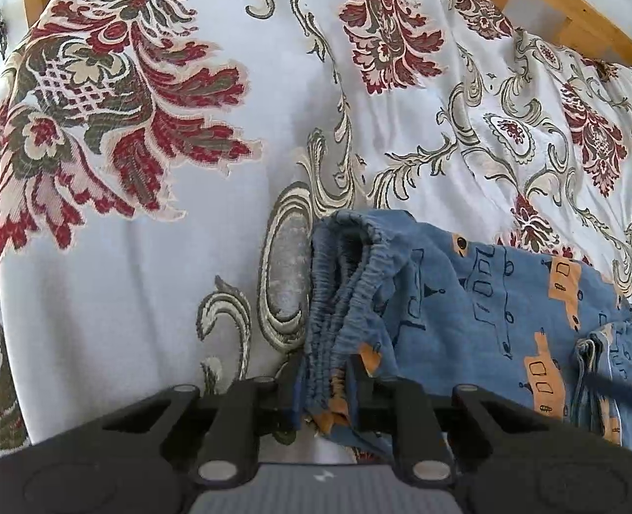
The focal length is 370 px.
the pale woven bedspread at 272,97 depth from viewpoint - 17.3 cm
greater camera distance (the point at 94,512, the gathered elastic waistband at 346,289) - The gathered elastic waistband at 346,289
the point at 568,139 distance from viewpoint - 36.7 cm
the pale woven bedspread at 272,97 / the point at 568,139 distance - 40.0 cm
depth of the point at 213,246 - 13.0 cm
the point at 484,10 z-depth - 41.7 cm
the point at 152,144/the point at 400,45 farther from lens - The point at 400,45
